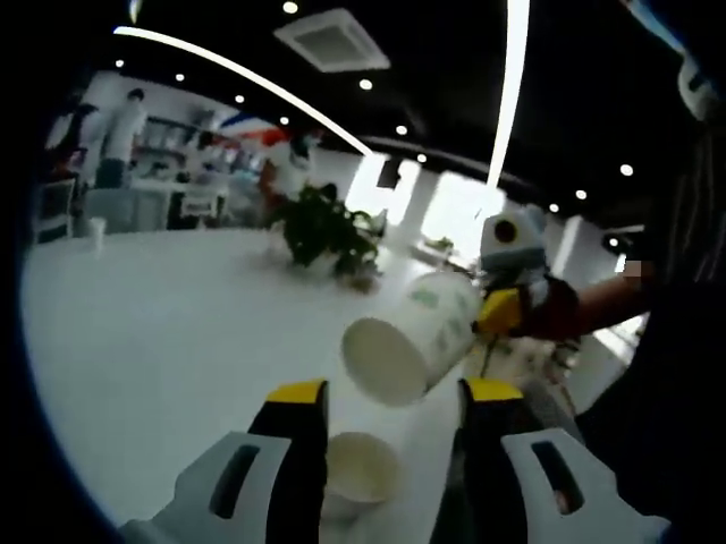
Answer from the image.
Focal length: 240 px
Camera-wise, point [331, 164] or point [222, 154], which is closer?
Point [222, 154]
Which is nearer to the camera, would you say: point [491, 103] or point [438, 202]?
Point [491, 103]
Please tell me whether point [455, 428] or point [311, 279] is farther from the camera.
Point [311, 279]
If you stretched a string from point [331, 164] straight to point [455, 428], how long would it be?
Approx. 5.98m
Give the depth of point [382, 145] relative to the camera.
Approx. 4.99m
